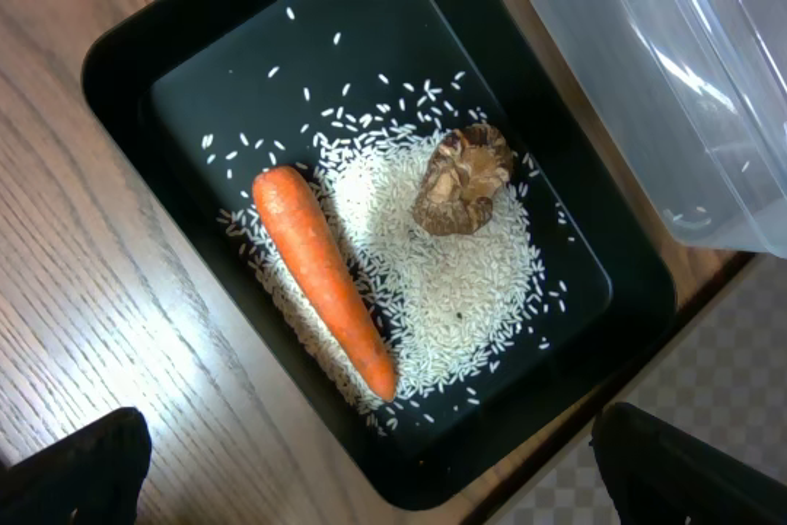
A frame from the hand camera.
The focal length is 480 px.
Would the carrot survive a crop that discards everything to the left of the gripper? no
If a tool sits on the right side of the carrot in the camera's view and pushes it sideways, will the carrot move away from the gripper? yes
